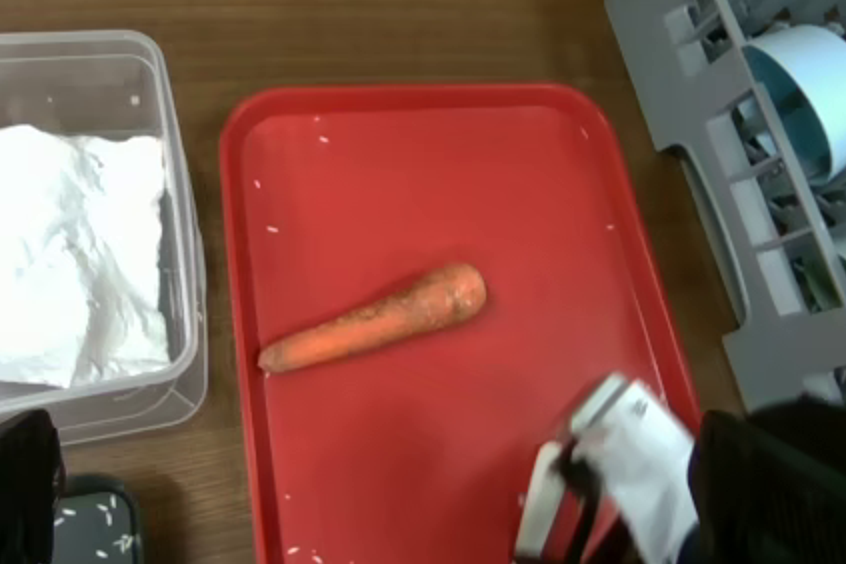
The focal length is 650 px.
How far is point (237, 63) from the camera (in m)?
0.469
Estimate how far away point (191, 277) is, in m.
0.344
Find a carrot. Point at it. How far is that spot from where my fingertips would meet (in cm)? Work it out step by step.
Where the fingertips would meet: pixel (375, 443), depth: about 9.5 cm
Carrot: pixel (445, 299), depth: about 39.8 cm
Ahead = object depth - fingertip depth = 39.8 - 9.5 = 30.3 cm
Right of the fingertips: about 4.0 cm
Down from the fingertips: about 1.8 cm
Total distance = sqrt(ahead^2 + right^2 + down^2) = sqrt(30.3^2 + 4.0^2 + 1.8^2) = 30.6 cm
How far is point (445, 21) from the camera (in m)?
0.527
